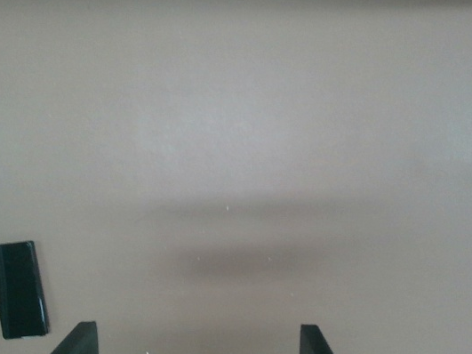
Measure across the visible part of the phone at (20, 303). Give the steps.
True span: about 15.6 cm
Edge pixels: (10, 244), (27, 336)
Apparent span = sqrt((27 - 10)^2 + (336 - 244)^2) = 94 px
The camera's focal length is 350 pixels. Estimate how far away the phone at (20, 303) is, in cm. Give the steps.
Distance from the camera = focal length * true span / apparent span = 350 * 15.6 / 94 = 58.1 cm
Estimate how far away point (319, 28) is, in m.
0.51
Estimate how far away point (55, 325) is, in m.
0.57
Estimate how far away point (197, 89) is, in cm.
52.3
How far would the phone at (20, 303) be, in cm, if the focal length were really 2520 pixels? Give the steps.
Distance from the camera = focal length * true span / apparent span = 2520 * 15.6 / 94 = 418.2 cm
